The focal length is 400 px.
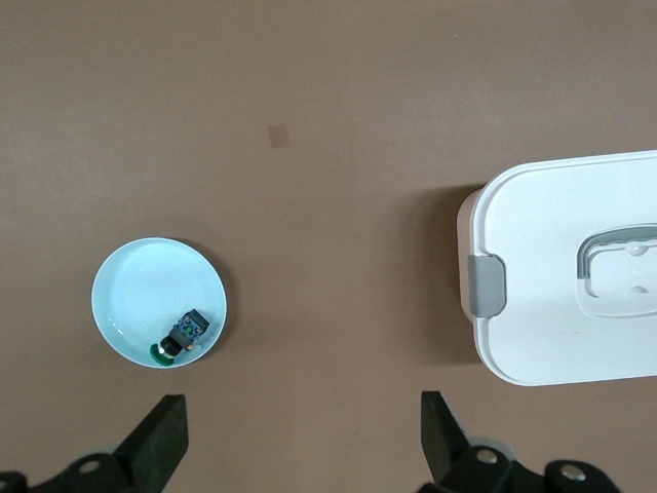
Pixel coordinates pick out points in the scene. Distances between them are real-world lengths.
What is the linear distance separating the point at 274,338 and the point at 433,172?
0.322 metres

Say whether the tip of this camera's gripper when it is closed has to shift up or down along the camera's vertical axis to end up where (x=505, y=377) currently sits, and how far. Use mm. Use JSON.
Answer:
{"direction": "down", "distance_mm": 73}

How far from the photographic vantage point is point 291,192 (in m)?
0.543

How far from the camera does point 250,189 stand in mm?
543

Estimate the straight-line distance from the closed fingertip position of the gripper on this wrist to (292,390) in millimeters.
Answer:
445

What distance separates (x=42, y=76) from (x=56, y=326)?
13.46 inches

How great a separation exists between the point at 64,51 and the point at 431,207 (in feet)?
1.736

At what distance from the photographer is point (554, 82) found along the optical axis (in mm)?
525

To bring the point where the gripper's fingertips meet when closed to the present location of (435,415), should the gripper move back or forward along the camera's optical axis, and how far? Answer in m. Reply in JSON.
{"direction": "back", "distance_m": 0.036}

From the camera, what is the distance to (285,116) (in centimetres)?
53.0

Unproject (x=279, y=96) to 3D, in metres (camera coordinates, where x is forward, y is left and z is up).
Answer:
(0.526, 0.069, 0.205)

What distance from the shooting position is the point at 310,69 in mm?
522

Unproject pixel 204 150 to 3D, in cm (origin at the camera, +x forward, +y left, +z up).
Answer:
(53.5, 17.1, 13.5)

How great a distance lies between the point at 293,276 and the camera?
1.835ft

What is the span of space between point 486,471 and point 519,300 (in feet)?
1.131

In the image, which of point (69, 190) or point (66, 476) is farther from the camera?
point (69, 190)

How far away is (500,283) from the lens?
402 millimetres

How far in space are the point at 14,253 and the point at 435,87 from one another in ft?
2.043

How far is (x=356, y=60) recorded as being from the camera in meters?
0.521

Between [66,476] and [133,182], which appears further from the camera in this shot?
[133,182]

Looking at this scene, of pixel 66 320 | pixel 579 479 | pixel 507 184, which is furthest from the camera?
pixel 66 320

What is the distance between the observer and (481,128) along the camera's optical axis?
53.3 centimetres

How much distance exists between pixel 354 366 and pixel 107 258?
382mm

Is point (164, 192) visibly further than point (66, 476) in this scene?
Yes

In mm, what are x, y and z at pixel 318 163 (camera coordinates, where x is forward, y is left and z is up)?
(538, 18, 118)

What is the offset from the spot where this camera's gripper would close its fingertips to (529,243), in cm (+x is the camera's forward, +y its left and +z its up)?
(23.3, -20.9, 6.9)

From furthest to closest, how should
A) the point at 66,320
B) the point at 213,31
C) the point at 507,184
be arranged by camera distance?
the point at 66,320 > the point at 213,31 > the point at 507,184
